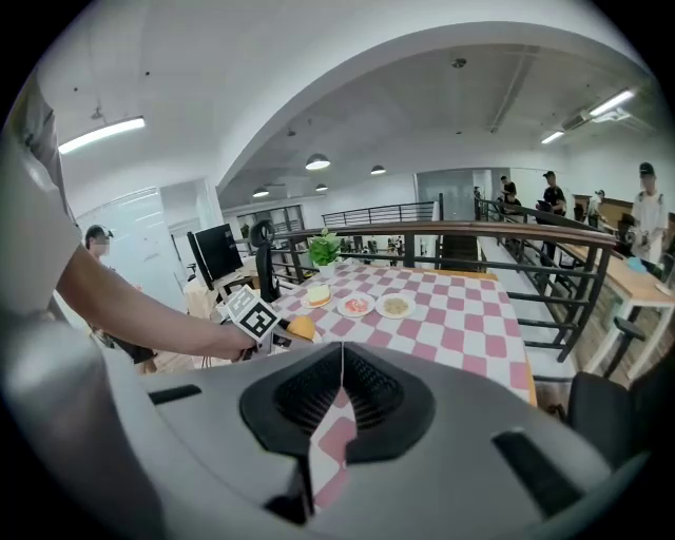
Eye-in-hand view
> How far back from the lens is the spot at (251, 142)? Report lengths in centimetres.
143.4
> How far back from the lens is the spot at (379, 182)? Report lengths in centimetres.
622.9
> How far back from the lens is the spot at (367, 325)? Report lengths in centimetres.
52.7
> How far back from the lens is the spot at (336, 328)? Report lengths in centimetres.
53.6
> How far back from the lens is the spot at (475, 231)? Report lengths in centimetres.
68.7
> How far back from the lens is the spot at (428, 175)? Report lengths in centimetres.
535.5
